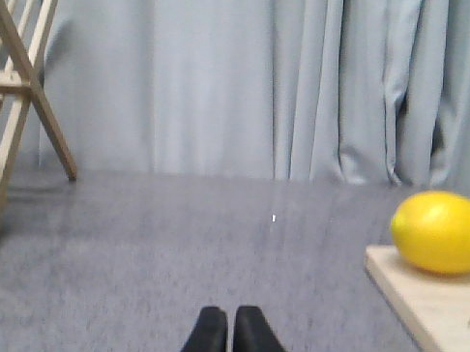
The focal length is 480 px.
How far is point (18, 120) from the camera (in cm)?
50.0
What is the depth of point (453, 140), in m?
0.754
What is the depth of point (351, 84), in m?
0.732
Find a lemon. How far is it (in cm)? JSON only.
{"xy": [442, 231], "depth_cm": 36.6}
